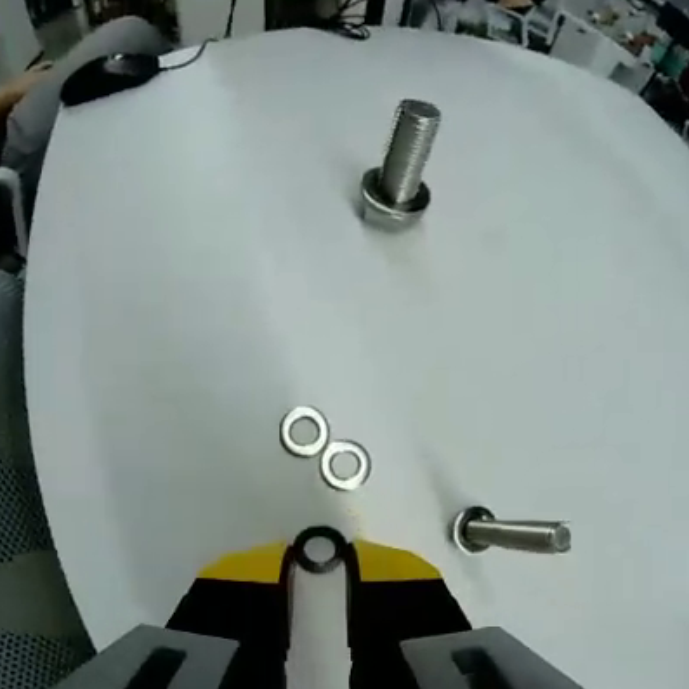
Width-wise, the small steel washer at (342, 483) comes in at 0.7 inches.
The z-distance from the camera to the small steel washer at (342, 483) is 5.3 inches.
